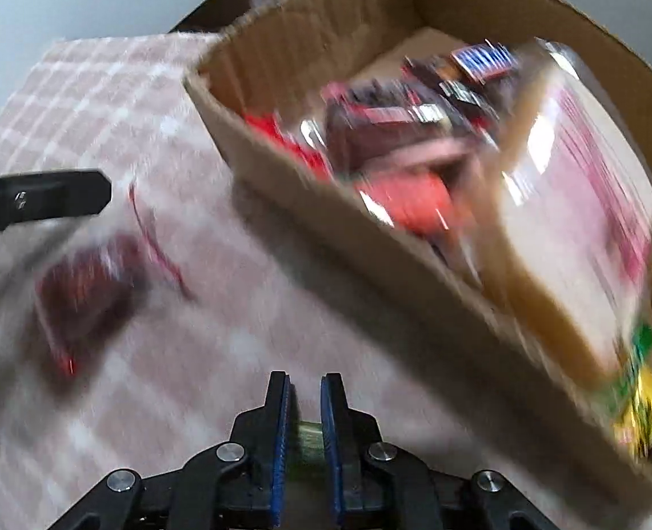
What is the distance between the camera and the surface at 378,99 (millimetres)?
119 millimetres
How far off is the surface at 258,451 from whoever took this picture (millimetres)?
78 millimetres
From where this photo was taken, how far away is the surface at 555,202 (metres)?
0.08 metres
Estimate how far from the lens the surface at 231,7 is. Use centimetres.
56 centimetres
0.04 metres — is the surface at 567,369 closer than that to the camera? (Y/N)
N
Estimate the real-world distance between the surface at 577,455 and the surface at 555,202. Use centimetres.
10 centimetres
